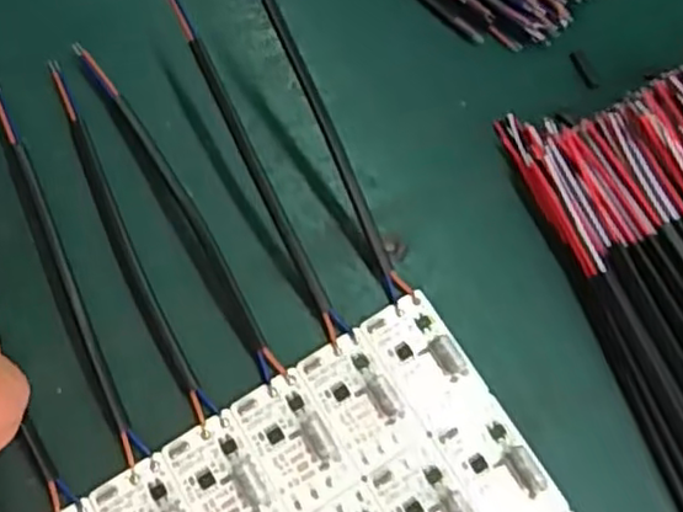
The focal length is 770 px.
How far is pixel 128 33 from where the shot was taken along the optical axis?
0.28 meters

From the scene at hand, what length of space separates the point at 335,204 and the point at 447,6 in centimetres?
9.4

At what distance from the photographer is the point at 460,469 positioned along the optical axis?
0.27 metres

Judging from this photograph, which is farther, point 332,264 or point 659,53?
point 659,53

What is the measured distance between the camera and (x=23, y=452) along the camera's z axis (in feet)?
0.80

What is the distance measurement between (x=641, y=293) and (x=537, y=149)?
0.06 meters

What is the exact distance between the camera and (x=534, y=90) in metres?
0.31

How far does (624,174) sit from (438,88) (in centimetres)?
7.0

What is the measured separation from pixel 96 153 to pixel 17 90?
4.0 centimetres

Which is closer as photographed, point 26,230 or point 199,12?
point 26,230

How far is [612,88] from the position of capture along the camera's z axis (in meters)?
0.31

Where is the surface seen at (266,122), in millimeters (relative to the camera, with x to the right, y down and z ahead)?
(-29, -51, 290)

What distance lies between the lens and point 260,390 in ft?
0.86

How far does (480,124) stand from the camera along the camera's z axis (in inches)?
11.79

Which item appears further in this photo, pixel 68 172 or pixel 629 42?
pixel 629 42

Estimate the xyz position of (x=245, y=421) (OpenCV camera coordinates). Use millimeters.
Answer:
(-32, 52, 258)

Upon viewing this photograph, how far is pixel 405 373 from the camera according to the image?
27.1cm

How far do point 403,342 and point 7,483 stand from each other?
13.5 cm

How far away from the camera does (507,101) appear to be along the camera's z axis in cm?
30.4

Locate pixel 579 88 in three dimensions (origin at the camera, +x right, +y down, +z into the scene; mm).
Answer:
(90, -66, 312)

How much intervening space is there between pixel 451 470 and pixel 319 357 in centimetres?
5.3

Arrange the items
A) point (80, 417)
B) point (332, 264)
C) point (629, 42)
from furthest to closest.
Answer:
point (629, 42), point (332, 264), point (80, 417)

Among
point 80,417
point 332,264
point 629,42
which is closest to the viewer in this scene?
point 80,417
